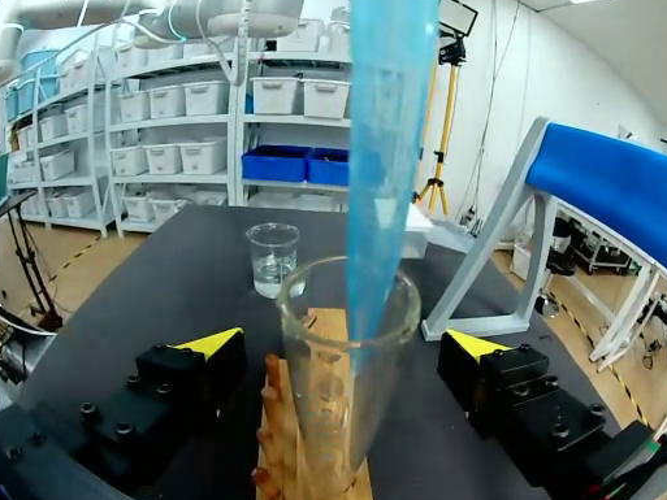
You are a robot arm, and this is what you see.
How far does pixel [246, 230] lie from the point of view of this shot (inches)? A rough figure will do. The camera is 21 in from pixel [246, 230].
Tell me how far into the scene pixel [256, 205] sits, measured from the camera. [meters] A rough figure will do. Around 1.94 m.
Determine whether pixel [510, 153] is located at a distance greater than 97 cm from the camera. yes
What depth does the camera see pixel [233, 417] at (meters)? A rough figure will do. 0.20 m, roughly.
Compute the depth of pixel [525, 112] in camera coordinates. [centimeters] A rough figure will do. Depth: 194 cm.
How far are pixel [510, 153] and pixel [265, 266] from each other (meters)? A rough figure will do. Close to 2.73 m.
